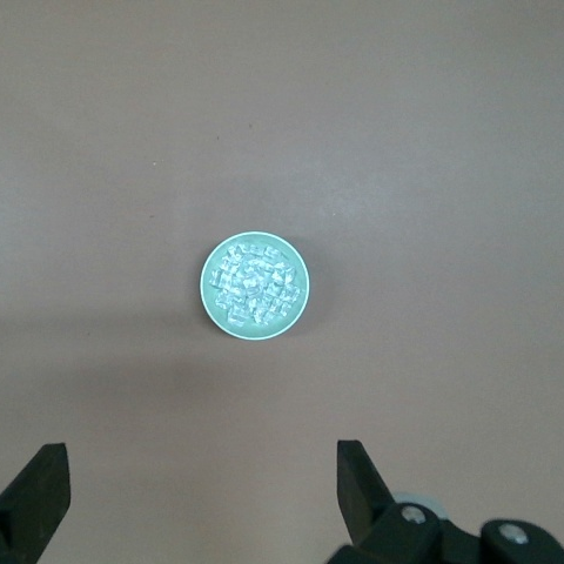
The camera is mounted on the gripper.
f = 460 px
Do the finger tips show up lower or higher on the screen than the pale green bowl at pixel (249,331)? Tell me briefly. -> The finger tips are lower in the photo.
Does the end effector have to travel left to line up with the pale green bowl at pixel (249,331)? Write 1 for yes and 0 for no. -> 0
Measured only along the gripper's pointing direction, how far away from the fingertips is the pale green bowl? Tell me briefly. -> About 42.0 cm, forward only.
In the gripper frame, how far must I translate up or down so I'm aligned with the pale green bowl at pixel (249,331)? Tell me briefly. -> It's 5.1 cm down.
